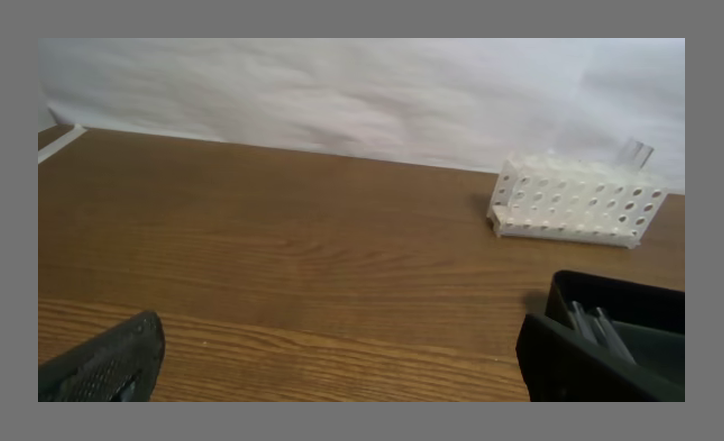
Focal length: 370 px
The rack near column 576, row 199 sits 44.2cm from the gripper's fingertips.
